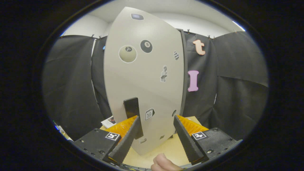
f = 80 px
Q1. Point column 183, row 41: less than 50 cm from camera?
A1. Yes.

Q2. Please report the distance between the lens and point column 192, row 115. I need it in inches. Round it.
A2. 41 in.

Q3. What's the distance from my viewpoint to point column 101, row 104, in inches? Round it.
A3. 38 in.

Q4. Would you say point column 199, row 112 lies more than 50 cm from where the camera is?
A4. Yes.

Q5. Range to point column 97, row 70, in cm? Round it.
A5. 89 cm.

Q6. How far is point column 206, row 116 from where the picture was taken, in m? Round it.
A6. 1.01 m.

